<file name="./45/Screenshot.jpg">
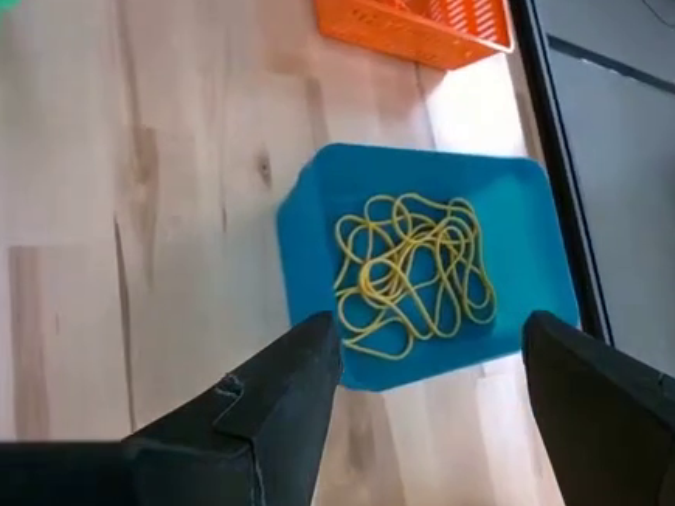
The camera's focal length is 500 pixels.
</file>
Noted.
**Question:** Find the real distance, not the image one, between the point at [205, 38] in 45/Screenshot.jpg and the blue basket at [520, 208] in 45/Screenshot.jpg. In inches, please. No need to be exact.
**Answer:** 9 inches.

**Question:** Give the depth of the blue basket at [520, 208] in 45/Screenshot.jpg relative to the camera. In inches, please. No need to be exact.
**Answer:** 14 inches.

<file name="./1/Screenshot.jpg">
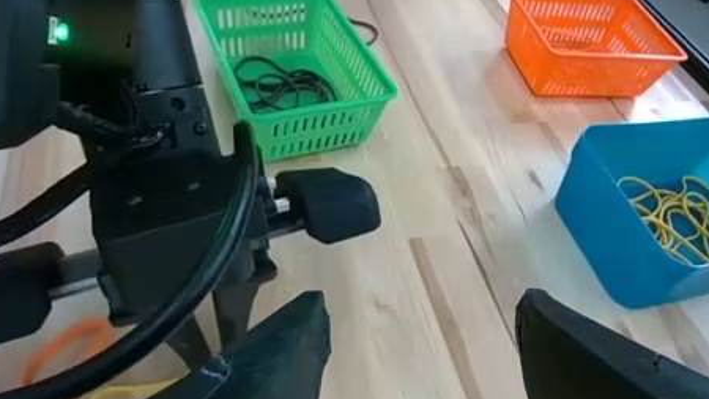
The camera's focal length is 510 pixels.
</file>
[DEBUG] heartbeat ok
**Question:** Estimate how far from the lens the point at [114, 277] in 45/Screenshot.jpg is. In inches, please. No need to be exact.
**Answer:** 10 inches.

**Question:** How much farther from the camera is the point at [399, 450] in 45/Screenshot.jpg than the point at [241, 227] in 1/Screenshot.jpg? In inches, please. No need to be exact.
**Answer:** 6 inches.

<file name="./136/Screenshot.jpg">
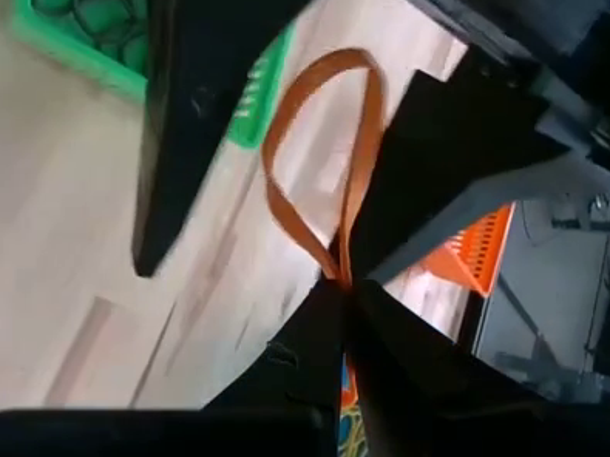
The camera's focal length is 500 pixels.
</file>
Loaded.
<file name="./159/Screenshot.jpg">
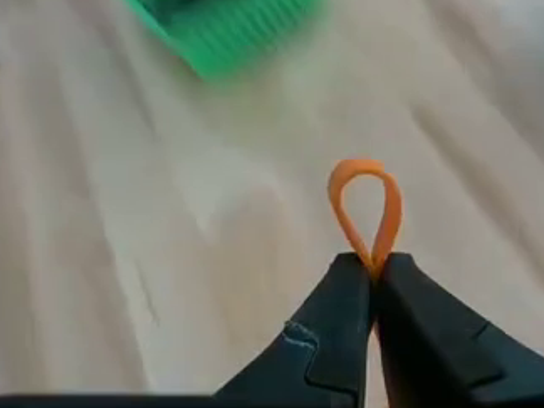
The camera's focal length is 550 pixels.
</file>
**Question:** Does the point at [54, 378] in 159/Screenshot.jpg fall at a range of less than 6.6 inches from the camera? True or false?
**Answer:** False.

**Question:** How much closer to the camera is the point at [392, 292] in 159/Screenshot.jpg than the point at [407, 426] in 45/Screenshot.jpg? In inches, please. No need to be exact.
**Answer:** 9 inches.

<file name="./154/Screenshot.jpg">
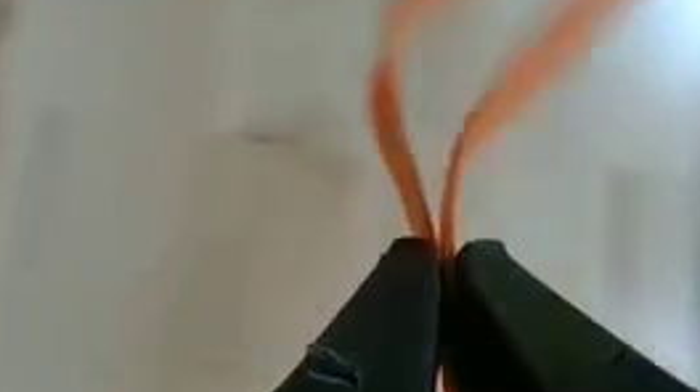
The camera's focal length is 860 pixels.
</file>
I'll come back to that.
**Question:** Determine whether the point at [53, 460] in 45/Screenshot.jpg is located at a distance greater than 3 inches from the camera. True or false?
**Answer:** False.

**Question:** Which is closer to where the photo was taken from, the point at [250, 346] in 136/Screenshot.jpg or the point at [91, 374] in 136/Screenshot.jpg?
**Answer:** The point at [91, 374] in 136/Screenshot.jpg.

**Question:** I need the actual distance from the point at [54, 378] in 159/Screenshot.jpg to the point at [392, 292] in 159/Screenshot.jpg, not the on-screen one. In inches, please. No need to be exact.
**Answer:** 9 inches.

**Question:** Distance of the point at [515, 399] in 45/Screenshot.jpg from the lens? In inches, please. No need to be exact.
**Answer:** 15 inches.

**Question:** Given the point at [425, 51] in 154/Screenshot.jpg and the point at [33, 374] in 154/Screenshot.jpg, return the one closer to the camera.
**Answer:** The point at [33, 374] in 154/Screenshot.jpg.

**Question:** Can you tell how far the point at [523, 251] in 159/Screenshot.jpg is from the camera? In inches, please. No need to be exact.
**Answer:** 9 inches.

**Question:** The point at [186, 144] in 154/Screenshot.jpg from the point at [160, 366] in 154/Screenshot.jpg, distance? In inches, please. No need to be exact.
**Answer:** 2 inches.

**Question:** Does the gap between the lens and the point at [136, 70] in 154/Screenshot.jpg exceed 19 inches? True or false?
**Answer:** False.

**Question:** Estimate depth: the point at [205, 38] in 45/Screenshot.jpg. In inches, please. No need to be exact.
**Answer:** 12 inches.

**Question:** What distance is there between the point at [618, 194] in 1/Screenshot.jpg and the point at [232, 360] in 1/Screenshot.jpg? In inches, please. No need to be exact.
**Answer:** 13 inches.

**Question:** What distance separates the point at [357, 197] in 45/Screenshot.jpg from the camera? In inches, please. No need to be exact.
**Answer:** 13 inches.

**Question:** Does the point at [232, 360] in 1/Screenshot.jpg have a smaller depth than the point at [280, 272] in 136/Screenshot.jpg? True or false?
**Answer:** True.

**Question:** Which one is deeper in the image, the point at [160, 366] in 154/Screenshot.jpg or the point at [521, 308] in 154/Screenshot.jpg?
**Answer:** The point at [160, 366] in 154/Screenshot.jpg.

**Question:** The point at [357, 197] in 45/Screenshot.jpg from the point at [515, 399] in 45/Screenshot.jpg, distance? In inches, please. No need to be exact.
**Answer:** 8 inches.

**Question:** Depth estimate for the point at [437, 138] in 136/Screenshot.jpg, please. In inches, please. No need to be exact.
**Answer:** 5 inches.

